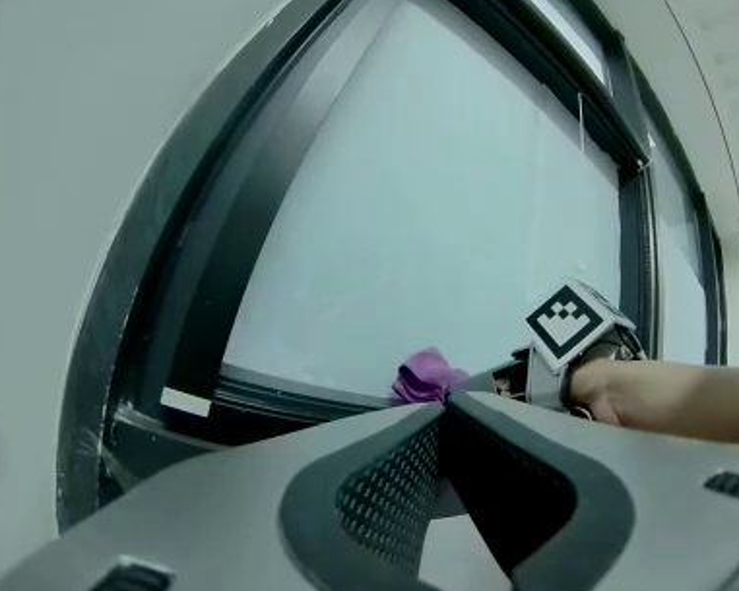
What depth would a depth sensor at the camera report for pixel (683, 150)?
99.8 centimeters
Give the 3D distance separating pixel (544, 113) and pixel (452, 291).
48.6 centimeters
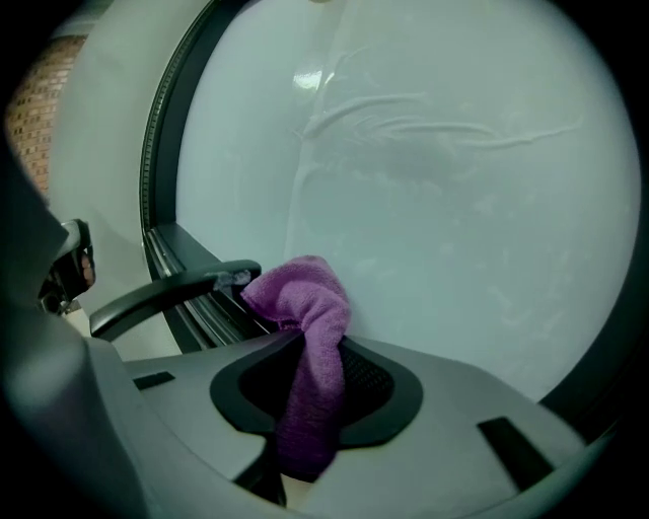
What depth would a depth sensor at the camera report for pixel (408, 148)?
8.1 centimeters
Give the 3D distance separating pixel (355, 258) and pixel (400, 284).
3.9 centimeters
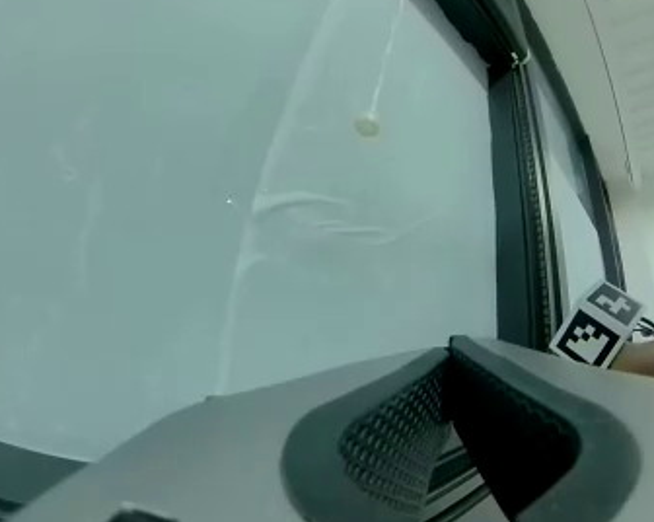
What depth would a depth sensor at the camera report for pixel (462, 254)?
37.1 centimeters
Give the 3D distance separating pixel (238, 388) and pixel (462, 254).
30.5 centimeters
